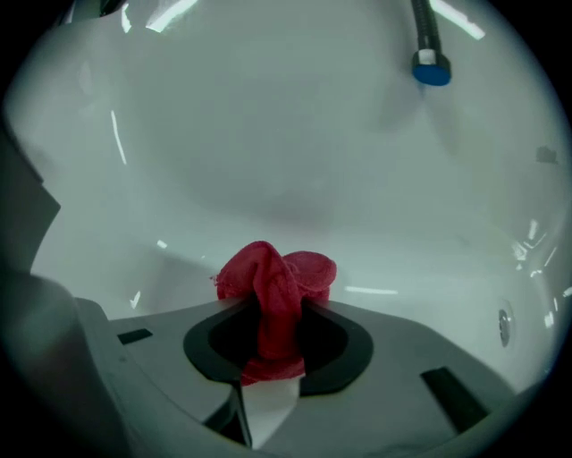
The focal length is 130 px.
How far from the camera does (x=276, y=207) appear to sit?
0.596ft

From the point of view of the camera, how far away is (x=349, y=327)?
0.182 feet

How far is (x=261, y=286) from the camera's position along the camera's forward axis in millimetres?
91

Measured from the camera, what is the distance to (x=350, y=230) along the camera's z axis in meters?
0.187

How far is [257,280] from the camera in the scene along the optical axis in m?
0.093

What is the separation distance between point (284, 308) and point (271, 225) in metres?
0.119

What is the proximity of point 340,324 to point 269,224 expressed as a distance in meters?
0.149

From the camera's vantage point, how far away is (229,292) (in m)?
0.101

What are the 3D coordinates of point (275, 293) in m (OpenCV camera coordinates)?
(-0.007, 0.045, 0.088)

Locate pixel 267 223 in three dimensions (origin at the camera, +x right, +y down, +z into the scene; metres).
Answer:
(-0.025, -0.008, 0.187)

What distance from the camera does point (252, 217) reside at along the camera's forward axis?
185 mm

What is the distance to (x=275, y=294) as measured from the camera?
0.088 metres

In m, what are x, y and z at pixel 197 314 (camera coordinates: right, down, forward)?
(-0.050, 0.048, 0.061)

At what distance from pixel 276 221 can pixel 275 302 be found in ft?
0.386

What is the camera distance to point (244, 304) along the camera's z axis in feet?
0.276
